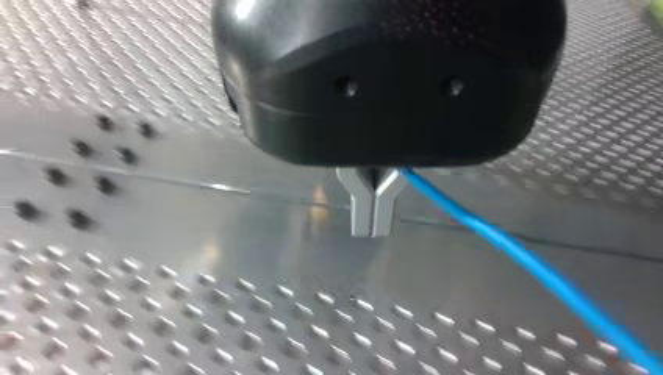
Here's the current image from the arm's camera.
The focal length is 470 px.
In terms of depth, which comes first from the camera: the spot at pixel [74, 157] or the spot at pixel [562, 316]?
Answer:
spot at pixel [562, 316]
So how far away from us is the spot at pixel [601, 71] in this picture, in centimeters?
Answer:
48.4
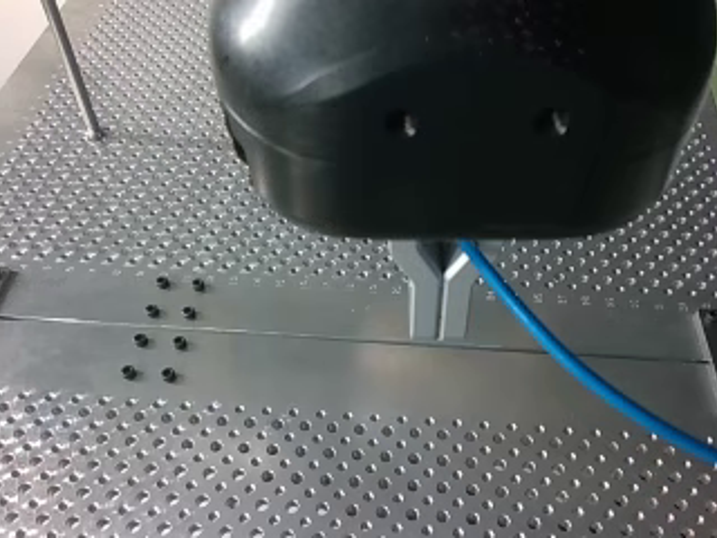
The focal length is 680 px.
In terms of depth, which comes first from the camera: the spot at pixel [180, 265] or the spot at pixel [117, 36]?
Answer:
spot at pixel [180, 265]
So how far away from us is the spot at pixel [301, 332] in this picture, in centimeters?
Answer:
54.8
